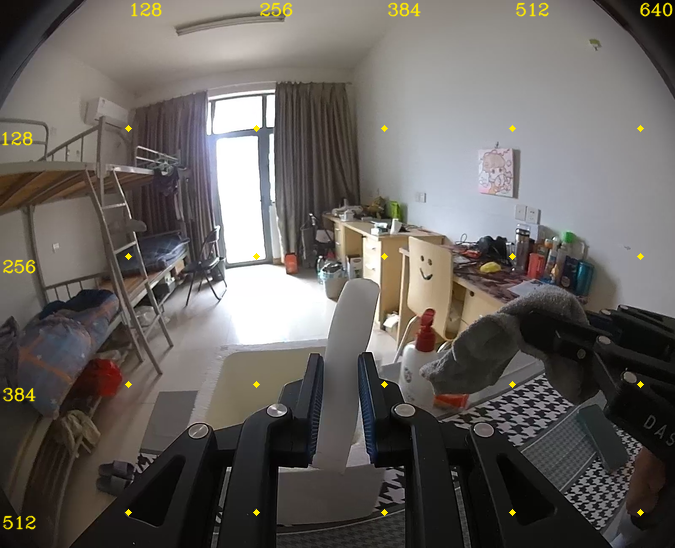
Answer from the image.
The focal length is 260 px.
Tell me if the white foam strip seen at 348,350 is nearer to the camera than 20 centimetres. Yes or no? yes
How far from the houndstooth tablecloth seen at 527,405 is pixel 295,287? 263.5 centimetres
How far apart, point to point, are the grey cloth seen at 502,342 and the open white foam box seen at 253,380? 27.1 centimetres
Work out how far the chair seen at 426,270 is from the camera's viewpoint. 117.7 centimetres
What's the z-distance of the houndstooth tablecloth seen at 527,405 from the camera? 35.2 centimetres
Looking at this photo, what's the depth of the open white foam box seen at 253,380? 29.3 centimetres
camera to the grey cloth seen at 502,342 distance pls 12.0 centimetres
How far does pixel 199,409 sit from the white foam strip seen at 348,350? 16.9 centimetres
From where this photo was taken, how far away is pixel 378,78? 224.5 centimetres
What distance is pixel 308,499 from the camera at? 17.7 centimetres
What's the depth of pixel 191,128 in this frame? 254.4 centimetres
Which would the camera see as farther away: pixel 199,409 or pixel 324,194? pixel 324,194
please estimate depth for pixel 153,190 269.4 centimetres
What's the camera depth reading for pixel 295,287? 283.9 centimetres
